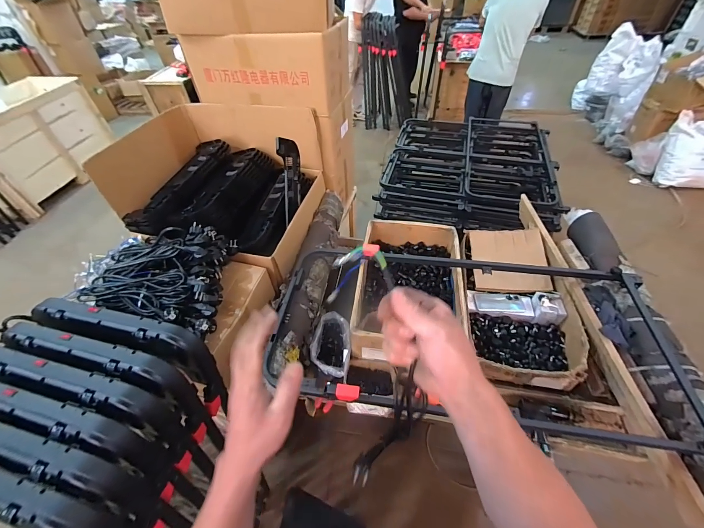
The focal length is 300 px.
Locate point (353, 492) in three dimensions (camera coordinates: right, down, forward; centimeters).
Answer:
(0.8, 100.6, 132.1)

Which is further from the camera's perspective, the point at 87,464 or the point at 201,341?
the point at 201,341

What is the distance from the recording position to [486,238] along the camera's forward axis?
1.17 m

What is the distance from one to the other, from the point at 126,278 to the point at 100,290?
0.237 feet

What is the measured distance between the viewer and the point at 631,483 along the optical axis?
1.26m

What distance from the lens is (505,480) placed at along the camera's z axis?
335mm

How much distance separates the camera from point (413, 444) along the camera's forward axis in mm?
1365

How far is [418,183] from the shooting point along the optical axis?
7.474ft

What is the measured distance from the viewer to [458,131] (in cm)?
242.4

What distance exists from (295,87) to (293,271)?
0.67m

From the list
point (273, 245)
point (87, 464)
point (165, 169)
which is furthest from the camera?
point (165, 169)

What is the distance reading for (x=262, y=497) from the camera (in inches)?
51.38

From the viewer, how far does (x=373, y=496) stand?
1.30 m

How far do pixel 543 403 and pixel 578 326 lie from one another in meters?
0.26

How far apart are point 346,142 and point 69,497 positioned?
1.39 m

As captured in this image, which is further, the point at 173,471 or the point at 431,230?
the point at 431,230

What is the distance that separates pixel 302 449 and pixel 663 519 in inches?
57.49

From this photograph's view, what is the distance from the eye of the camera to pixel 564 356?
0.94 metres

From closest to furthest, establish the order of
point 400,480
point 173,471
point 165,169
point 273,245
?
point 173,471 < point 273,245 < point 165,169 < point 400,480

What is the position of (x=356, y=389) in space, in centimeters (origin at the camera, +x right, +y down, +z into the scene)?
(1.1, 29.3, 70.2)

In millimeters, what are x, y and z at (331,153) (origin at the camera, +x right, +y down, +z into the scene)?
(-88, -470, 1275)

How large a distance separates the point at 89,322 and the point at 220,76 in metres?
0.93

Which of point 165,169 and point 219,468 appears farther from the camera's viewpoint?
point 165,169
